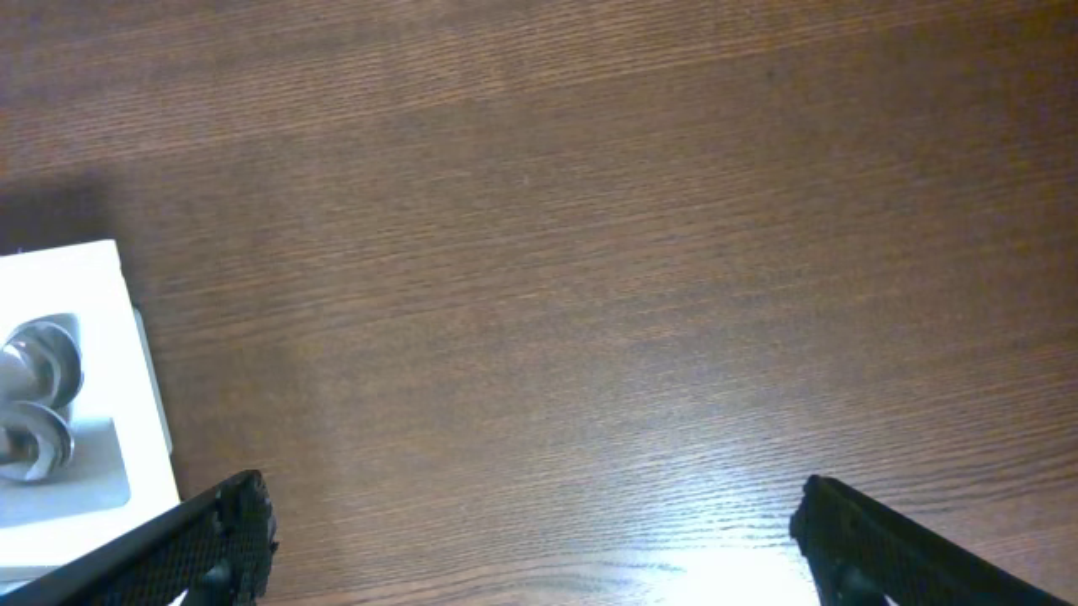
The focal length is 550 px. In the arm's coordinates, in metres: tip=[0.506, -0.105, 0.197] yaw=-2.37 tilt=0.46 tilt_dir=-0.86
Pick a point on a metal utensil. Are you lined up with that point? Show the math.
Metal utensil: at (36, 431)
Where the gripper would land: (524, 376)
Offset right in the image ≈ -0.224 m
Offset up in the image ≈ -0.021 m
Image right, in the arm's axes = (cos(yaw), sin(yaw)) = (cos(-2.37), sin(-2.37)) = (-0.717, -0.697)
Image up, in the arm's axes = (-sin(yaw), cos(yaw)) = (0.697, -0.717)
Move = offset right × image right + offset up × image up = -0.224 × (-0.717, -0.697) + (-0.021) × (0.697, -0.717) = (0.146, 0.171) m
New position = tip + move = (0.506, -0.105) + (0.146, 0.171) = (0.652, 0.066) m
Length of the move = √(0.146² + 0.171²) = 0.225 m
Lined up (within 0.02 m)? 0.225 ≥ 0.02, so no
